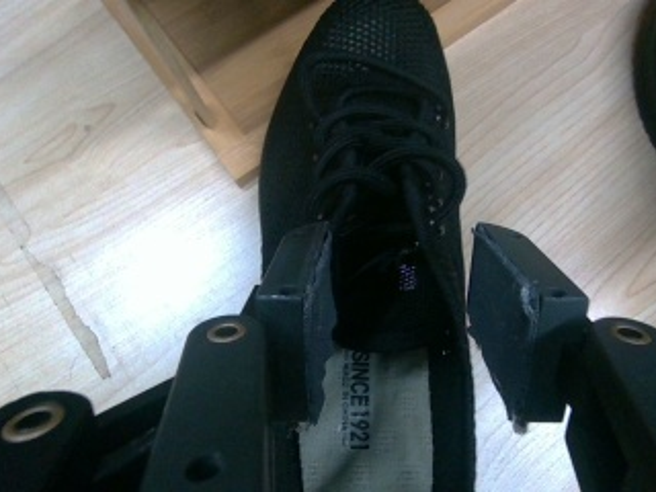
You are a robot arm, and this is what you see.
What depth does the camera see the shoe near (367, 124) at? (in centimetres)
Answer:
About 17.2 cm.
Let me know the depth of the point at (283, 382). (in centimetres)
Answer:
About 8.1 cm.
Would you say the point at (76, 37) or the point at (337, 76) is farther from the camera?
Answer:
The point at (76, 37).
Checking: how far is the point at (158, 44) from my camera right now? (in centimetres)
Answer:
About 20.2 cm.
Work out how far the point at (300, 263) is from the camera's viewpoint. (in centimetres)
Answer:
About 8.9 cm.
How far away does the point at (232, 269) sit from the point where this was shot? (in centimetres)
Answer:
About 24.7 cm.
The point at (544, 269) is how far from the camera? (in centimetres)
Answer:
About 8.1 cm.
